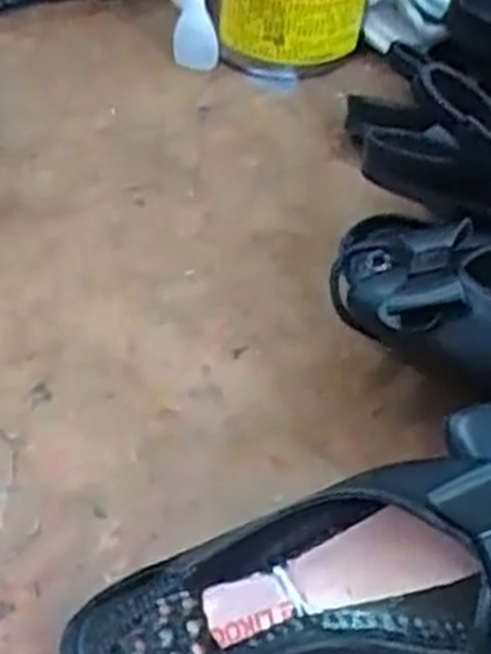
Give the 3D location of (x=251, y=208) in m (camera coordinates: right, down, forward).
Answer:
(0.004, -0.082, 0.654)

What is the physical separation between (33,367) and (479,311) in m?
0.253

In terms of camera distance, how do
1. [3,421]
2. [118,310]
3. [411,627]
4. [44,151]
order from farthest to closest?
1. [44,151]
2. [118,310]
3. [3,421]
4. [411,627]

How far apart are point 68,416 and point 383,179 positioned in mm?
230

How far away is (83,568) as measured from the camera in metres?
0.474

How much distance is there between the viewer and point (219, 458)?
522mm

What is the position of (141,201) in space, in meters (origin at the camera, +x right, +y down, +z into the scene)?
(-0.070, -0.085, 0.645)

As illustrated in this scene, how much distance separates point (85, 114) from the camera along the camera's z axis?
0.713 meters

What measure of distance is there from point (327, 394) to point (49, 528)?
172 mm

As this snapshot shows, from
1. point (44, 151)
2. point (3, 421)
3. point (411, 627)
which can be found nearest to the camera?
point (411, 627)

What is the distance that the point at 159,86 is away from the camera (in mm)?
727

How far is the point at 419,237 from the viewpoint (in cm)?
50.8

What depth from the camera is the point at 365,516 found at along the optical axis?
0.428 m

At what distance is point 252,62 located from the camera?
2.405 ft

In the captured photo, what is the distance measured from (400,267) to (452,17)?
289 millimetres

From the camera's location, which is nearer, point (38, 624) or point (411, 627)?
point (411, 627)

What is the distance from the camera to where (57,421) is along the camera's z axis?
52.9cm

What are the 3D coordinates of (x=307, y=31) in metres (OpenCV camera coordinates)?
(0.046, -0.220, 0.703)

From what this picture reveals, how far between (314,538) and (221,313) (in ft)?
0.624

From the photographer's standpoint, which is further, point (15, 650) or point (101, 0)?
point (101, 0)

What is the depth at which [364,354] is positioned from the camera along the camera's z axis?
22.72 inches

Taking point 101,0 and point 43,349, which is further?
point 101,0

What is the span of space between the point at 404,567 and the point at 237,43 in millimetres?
452
